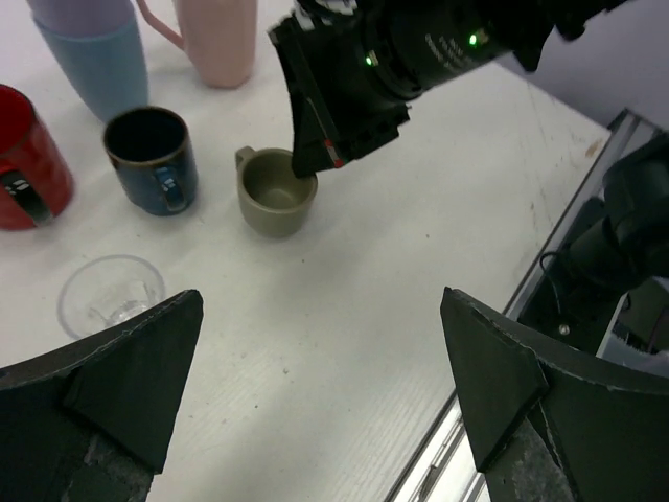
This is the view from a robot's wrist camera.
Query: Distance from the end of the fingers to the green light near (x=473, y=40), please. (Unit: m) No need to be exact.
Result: About 0.14m
